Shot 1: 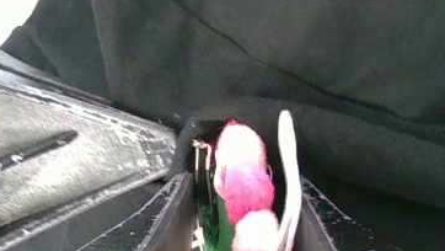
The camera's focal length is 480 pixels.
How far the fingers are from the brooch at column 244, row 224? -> The brooch at column 244, row 224 is located 20 millimetres from the end effector's fingertips.
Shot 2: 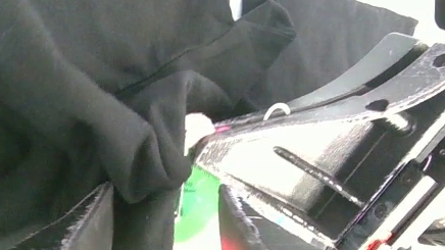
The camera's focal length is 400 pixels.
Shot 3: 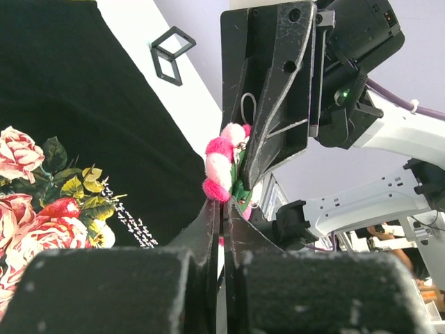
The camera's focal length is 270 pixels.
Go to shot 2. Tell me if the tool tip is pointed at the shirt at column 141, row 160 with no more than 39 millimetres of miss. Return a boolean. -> true
